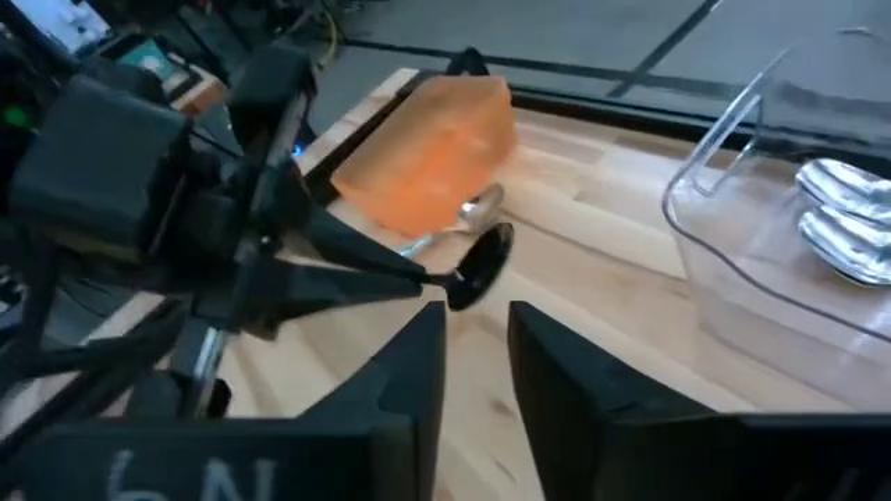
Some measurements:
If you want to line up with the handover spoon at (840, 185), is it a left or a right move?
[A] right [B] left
[A]
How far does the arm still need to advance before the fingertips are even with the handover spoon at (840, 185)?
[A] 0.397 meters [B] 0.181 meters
[B]
